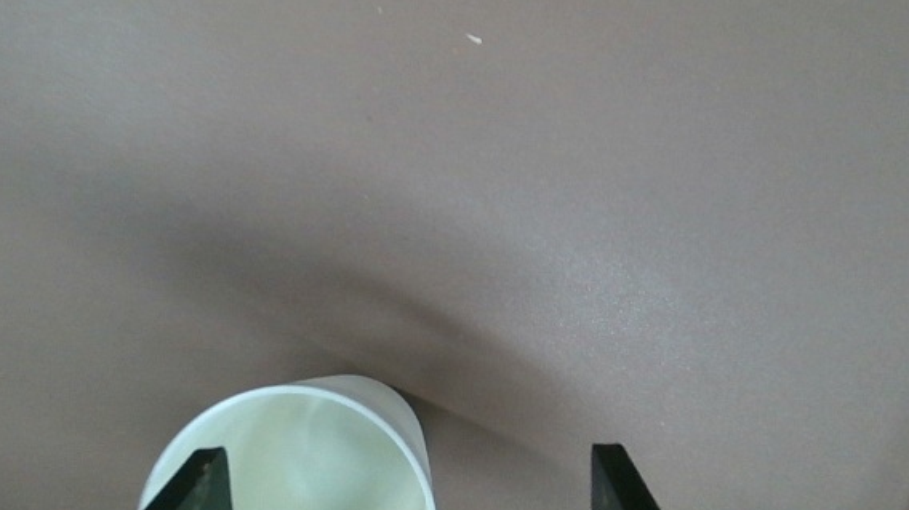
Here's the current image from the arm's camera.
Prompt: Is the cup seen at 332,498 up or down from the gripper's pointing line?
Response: down

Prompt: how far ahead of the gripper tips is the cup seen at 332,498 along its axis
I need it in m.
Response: 0.060 m

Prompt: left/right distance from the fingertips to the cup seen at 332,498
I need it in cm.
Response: left: 3.3 cm

